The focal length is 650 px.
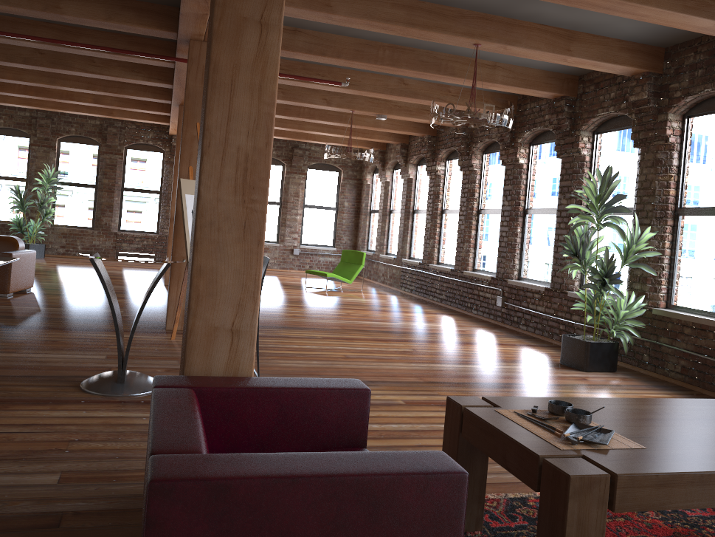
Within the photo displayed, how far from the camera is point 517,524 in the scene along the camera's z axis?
293 cm

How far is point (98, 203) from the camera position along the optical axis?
601 inches

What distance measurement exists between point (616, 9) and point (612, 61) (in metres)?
1.63

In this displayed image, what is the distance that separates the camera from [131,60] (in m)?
8.17

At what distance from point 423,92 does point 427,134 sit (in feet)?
10.6

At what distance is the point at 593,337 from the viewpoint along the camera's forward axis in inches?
272

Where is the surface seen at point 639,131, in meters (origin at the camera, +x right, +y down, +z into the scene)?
(3.06, -1.48, 7.05)

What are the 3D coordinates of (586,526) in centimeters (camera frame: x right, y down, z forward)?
(70, 79, 206)

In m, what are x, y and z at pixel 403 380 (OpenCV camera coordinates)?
(0.39, 0.94, 5.57)

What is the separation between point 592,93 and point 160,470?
749cm

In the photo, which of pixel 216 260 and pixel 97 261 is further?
pixel 97 261

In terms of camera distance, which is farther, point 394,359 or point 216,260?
point 394,359

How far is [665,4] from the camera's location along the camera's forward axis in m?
4.96

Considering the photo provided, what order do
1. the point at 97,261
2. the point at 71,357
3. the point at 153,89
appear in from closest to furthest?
the point at 97,261 < the point at 71,357 < the point at 153,89

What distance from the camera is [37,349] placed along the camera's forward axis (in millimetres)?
5553

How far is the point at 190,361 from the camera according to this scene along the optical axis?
8.89ft

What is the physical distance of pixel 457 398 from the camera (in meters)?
2.86

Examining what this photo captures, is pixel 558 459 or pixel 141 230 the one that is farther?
pixel 141 230

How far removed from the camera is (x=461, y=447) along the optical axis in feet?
9.06

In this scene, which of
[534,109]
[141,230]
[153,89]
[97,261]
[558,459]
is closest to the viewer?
[558,459]

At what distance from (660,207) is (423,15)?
317cm

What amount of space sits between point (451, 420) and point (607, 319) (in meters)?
4.46

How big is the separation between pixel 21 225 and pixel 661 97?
1289 cm
